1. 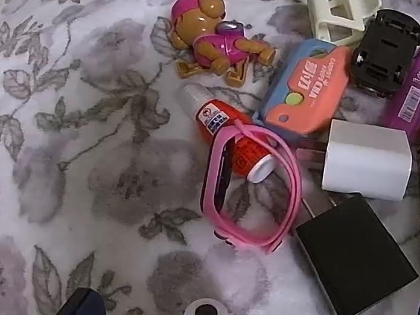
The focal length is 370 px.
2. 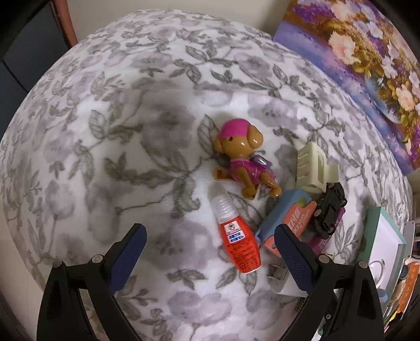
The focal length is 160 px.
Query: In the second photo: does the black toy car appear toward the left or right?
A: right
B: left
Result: A
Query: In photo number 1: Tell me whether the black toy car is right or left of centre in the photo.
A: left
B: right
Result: B
